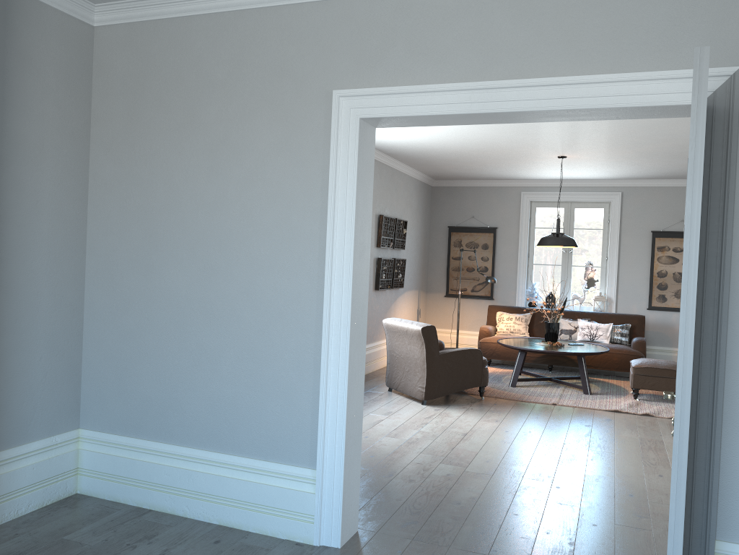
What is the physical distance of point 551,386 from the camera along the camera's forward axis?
7520 millimetres

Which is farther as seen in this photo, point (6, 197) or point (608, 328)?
point (608, 328)

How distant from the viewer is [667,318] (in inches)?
360

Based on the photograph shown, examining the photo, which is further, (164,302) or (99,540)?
(164,302)

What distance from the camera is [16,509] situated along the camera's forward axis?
3270 millimetres

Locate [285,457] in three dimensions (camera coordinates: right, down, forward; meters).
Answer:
(-0.42, 0.92, 3.21)

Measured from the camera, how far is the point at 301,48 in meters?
3.18

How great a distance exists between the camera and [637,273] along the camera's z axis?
366 inches

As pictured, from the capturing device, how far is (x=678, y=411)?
1913mm

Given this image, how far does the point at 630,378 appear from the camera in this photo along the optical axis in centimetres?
712

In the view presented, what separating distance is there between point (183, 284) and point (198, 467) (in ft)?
3.17

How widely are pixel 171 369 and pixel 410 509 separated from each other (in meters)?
1.54

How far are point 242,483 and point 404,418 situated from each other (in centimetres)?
268

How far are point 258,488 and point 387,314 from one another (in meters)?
5.52

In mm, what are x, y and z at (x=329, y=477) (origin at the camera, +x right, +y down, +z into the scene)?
(-194, 987, 3101)

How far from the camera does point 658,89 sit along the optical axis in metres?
2.58

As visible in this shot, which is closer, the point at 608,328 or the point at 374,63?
the point at 374,63

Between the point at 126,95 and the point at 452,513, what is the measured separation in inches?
116

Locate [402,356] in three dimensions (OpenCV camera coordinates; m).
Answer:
(0.34, 0.86, 6.63)

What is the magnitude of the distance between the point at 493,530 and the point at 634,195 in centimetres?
718

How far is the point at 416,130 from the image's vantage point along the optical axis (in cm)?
651

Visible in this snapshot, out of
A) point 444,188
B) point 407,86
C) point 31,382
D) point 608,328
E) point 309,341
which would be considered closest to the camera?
point 407,86

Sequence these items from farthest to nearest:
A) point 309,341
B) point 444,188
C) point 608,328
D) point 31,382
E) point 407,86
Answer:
point 444,188 → point 608,328 → point 31,382 → point 309,341 → point 407,86
